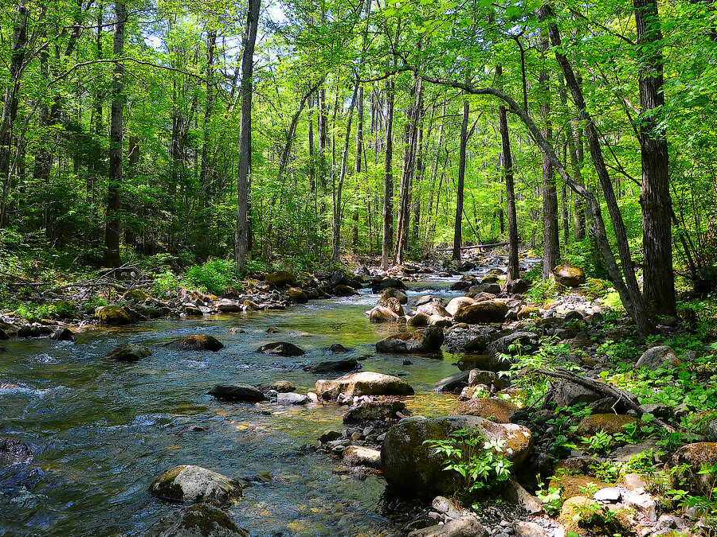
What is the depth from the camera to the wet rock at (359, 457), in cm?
491.8
